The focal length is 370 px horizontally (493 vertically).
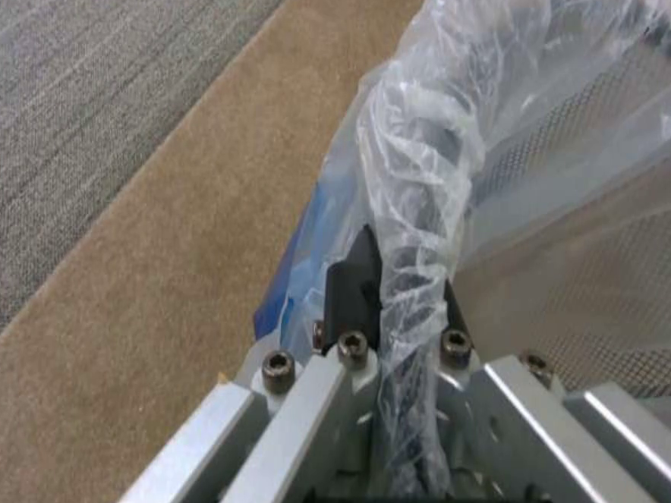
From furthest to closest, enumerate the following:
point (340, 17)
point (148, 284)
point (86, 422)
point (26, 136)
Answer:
1. point (340, 17)
2. point (26, 136)
3. point (148, 284)
4. point (86, 422)

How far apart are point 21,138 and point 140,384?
30.7 centimetres

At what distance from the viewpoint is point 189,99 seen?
1.801 feet

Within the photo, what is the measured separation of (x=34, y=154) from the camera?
0.475 meters

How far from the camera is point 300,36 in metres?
0.642

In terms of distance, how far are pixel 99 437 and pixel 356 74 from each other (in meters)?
0.521

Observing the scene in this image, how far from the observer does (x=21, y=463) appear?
0.343 m

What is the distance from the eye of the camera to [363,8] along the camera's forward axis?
2.320 feet

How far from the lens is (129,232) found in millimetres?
451

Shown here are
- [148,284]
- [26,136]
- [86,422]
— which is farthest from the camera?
[26,136]

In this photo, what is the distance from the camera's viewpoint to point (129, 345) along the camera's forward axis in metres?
0.399

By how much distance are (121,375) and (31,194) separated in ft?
0.713

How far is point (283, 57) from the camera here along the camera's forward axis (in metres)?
0.615

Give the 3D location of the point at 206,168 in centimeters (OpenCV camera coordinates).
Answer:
(-17.4, -8.5, 50.4)

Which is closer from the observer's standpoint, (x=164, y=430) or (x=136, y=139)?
(x=164, y=430)

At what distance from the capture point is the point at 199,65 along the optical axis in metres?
0.579

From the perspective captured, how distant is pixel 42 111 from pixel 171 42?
0.193 meters

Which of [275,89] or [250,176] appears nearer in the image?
[250,176]

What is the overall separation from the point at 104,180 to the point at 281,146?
0.755 feet

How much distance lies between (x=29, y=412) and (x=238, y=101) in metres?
0.381

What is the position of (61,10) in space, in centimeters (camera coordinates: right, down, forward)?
(-42.5, -28.1, 58.2)

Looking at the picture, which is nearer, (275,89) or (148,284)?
(148,284)

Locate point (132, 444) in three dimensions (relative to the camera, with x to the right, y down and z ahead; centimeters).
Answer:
(-19.8, 14.2, 36.2)
